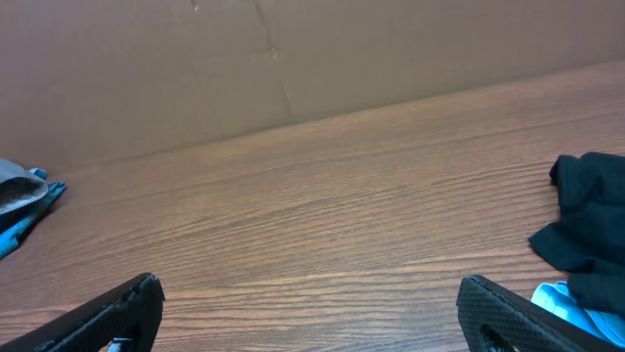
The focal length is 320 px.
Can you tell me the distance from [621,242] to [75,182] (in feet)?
2.744

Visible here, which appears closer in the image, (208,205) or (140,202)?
(208,205)

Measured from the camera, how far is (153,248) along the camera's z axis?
408 mm

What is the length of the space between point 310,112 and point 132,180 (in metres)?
0.363

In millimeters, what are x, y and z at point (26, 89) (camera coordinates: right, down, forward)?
(-542, -163, 602)

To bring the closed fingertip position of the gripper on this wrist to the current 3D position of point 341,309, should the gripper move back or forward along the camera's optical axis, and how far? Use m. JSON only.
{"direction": "forward", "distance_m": 0.180}

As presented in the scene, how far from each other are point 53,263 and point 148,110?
0.319m

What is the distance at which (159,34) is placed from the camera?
546mm

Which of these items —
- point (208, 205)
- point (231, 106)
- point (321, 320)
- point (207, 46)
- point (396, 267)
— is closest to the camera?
point (321, 320)

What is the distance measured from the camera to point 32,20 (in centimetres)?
53.0

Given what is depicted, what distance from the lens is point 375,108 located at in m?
0.610

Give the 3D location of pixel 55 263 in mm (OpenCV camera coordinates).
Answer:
(-349, 122, 430)

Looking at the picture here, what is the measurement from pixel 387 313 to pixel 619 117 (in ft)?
1.356

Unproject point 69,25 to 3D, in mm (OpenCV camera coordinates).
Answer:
(-409, -254, 535)

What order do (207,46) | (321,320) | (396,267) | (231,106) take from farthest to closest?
(231,106)
(207,46)
(396,267)
(321,320)

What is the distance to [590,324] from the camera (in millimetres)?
212

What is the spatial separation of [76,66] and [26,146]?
247mm

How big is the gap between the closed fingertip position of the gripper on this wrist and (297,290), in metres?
0.221

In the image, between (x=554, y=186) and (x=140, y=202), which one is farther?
(x=140, y=202)

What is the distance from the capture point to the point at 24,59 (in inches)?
22.36

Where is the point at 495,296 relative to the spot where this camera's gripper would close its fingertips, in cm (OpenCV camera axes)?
(4.6, -0.5, -1.8)

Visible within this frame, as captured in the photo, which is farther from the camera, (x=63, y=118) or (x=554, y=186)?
(x=63, y=118)

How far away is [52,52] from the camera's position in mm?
562

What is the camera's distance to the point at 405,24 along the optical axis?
21.22 inches

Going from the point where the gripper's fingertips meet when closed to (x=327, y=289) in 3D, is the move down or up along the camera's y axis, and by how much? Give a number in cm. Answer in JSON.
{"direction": "down", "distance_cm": 7.3}

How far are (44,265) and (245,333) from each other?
34.9 centimetres

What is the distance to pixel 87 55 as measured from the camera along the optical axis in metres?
0.564
